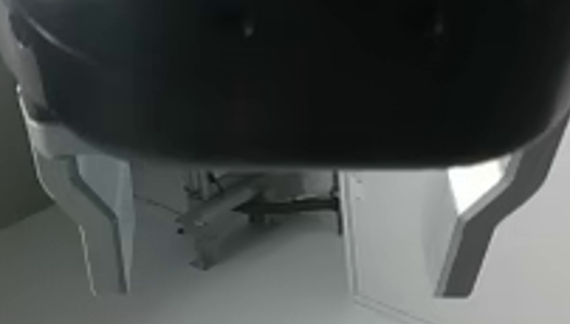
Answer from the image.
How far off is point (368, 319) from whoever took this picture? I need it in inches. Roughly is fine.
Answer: ~79 in
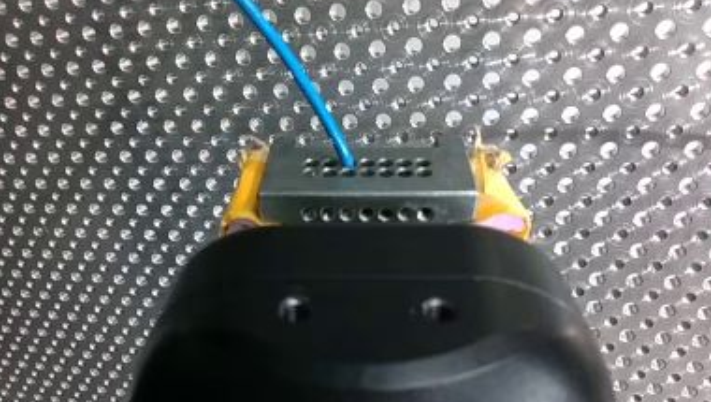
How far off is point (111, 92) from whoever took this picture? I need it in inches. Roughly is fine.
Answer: ~14 in
